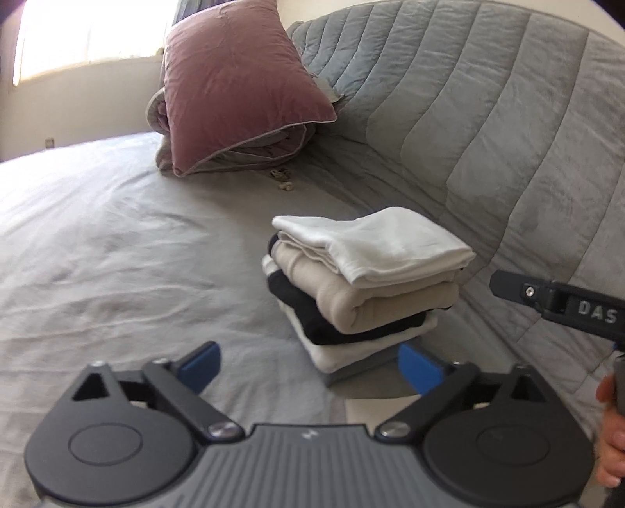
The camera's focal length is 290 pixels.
What's the z-distance of the point at column 195, row 228 from the camera?
A) 13.7 inches B) 20.7 inches
B
Could you estimate how far the point at column 529, row 271 is from the camera?
A) 7.6 inches B) 3.9 inches C) 15.0 inches
C
distance from camera to the point at column 120, row 303?
A) 9.1 inches B) 13.8 inches
B
please estimate depth for the point at column 396, row 179
A) 6.4 inches B) 24.4 inches C) 12.5 inches D) 3.2 inches
B
